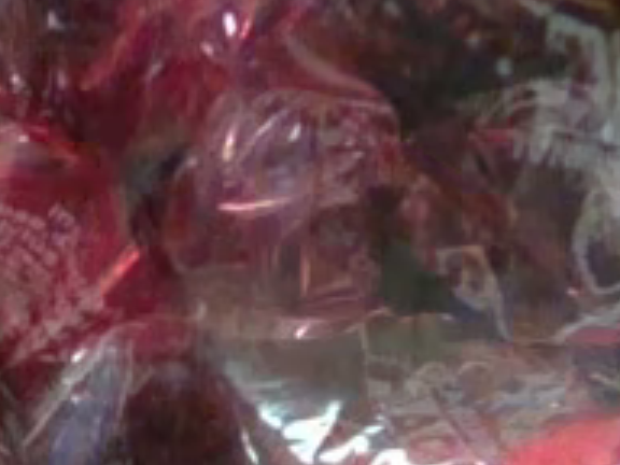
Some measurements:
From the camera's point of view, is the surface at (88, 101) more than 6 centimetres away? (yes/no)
Yes

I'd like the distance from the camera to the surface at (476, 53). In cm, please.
Around 9.1 centimetres

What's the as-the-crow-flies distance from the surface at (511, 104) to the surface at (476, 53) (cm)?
Around 0.5 centimetres

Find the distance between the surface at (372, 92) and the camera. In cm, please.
Around 8.9 centimetres

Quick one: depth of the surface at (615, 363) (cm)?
Around 9.6 centimetres

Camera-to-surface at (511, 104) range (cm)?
Around 9.2 centimetres

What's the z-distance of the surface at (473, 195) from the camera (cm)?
Around 9.1 centimetres

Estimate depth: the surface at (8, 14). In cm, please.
Around 7.8 centimetres

